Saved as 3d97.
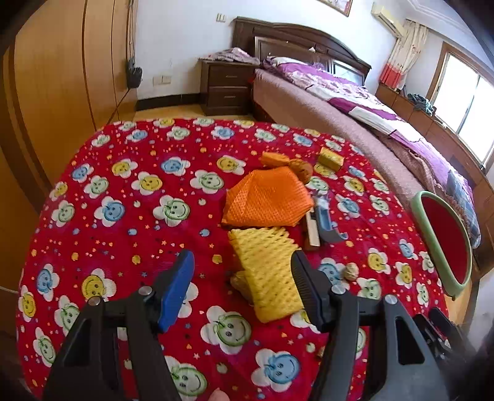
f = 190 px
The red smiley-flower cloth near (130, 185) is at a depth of 196 millimetres.
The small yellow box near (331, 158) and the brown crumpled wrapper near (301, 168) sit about 111 millimetres from each other.
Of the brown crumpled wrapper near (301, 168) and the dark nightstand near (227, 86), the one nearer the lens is the brown crumpled wrapper.
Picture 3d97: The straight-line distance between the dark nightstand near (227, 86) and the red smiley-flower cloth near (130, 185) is 1535 millimetres.
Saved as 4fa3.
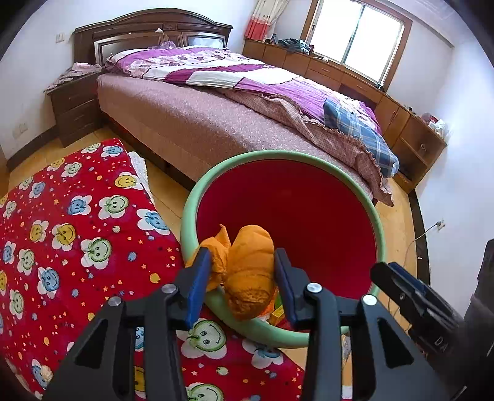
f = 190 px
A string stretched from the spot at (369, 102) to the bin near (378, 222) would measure 2671 millimetres.
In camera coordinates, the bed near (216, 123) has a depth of 593 millimetres.
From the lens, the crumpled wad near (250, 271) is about 105 millimetres away.
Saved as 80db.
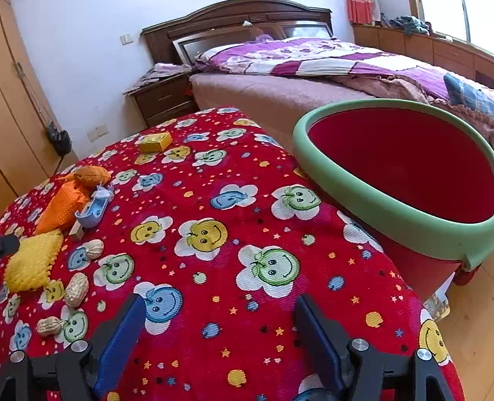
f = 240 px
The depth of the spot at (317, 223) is 152 millimetres.
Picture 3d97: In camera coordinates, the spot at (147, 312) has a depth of 61 millimetres.
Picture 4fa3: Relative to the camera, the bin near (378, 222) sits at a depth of 205 millimetres.
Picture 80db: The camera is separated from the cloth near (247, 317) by 114 millimetres.
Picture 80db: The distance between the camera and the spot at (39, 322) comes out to 112 millimetres.
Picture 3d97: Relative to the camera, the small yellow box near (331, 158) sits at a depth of 273 millimetres.
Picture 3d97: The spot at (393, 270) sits 167 millimetres from the camera.
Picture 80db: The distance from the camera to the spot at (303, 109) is 758 millimetres.
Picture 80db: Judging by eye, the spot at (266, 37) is 1848 millimetres from the camera.
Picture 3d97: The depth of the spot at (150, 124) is 292 millimetres.
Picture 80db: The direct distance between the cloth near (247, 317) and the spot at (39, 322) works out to 161 millimetres.
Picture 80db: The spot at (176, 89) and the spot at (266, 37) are 1041 millimetres apart.
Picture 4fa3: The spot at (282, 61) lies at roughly 2235 millimetres from the camera.
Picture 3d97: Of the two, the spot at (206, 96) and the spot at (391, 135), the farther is the spot at (206, 96).
